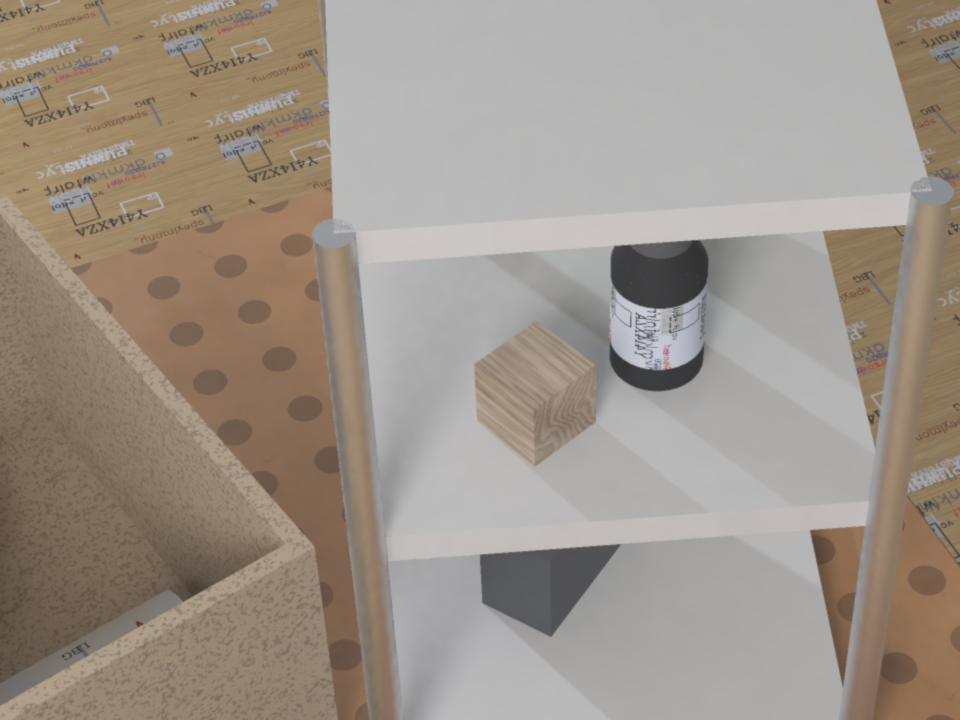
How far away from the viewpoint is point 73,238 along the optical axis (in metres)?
2.580

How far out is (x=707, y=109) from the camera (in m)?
0.957

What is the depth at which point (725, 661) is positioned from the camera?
4.029 ft

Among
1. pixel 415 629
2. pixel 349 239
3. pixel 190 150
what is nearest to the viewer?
pixel 349 239

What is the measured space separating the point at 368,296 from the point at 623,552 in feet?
0.740

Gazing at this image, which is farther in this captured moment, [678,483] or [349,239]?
[678,483]

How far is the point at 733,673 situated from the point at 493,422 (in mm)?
228

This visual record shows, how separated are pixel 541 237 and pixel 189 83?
6.176 feet

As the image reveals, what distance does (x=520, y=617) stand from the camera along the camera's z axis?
124.7 centimetres

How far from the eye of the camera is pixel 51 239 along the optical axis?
258.0 centimetres

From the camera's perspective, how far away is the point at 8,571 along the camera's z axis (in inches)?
51.28

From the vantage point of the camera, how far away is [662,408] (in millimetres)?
1098

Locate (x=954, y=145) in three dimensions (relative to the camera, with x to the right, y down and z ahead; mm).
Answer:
(527, -238, 2635)

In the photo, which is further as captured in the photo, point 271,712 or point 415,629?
point 415,629

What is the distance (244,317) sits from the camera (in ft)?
4.705

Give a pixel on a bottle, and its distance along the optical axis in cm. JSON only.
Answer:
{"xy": [658, 313], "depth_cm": 106.8}

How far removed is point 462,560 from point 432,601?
0.103 feet

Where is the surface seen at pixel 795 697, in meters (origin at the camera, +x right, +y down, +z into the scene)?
(0.161, 0.172, 1.211)
